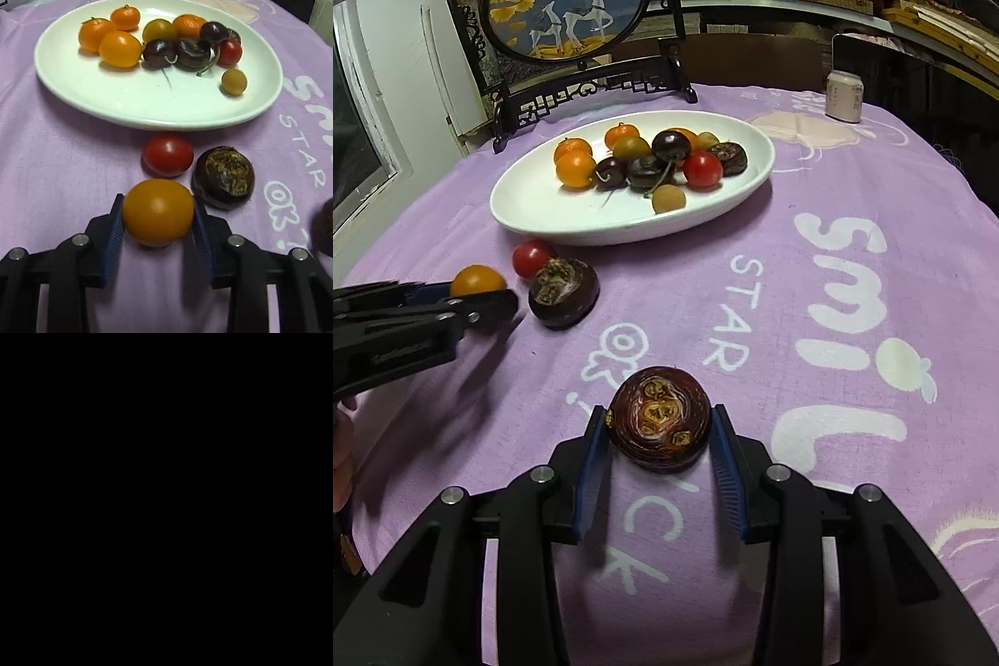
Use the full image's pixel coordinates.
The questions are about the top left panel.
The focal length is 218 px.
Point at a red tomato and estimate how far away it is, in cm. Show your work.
Pixel: (168, 155)
Edges: (142, 153), (193, 159)
Apparent size = √((193 − 142)² + (159 − 153)²) = 51 px
Actual size ≈ 3.3 cm
Depth = focal length × actual size ÷ apparent size = 218 × 3.3 ÷ 51 = 14.1 cm
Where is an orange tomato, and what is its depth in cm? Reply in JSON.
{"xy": [157, 212], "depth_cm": 9.5}
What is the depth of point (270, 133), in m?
0.182
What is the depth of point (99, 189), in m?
0.138
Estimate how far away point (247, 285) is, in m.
0.054
